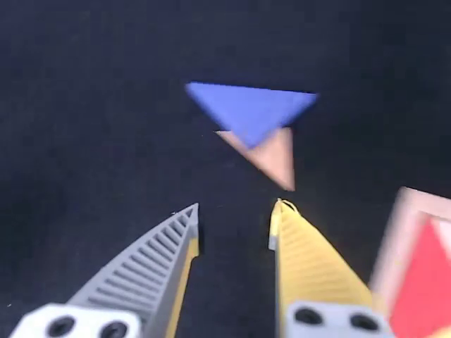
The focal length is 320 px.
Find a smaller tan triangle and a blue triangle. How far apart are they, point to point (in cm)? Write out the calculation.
Smaller tan triangle: at (271, 156), depth ≈ 17.0 cm
Blue triangle: at (249, 112), depth ≈ 16.6 cm
Offset in the image plane ≈ 2.6 cm
Depth offset = 17.0 − 16.6 = 0.4 cm
Straight-line distance = √(offset in the image plane² + depth offset²) = √(2.6² + 0.4²) = 2.6 cm
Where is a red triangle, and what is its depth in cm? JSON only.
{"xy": [421, 310], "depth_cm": 17.8}
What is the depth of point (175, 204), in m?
0.174
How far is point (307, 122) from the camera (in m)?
0.168
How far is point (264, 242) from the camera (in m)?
0.178
